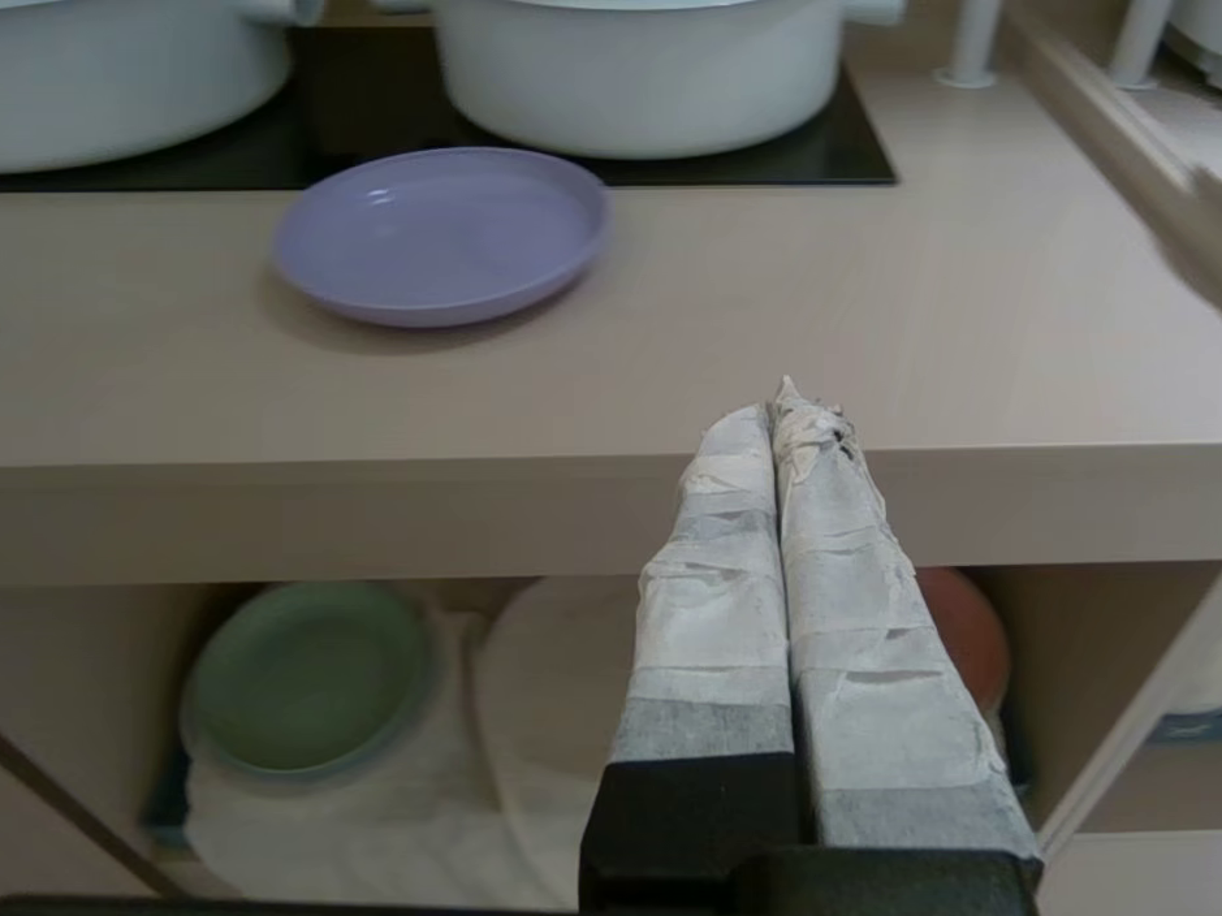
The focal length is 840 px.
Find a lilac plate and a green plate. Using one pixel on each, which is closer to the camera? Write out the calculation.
Lilac plate: pixel (435, 238), depth ≈ 51.5 cm
Green plate: pixel (314, 672), depth ≈ 77.1 cm
Compare the depths: 51.5 < 77.1
Answer: lilac plate
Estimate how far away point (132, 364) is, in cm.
42.3
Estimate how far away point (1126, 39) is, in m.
0.713
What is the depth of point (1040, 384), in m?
0.424
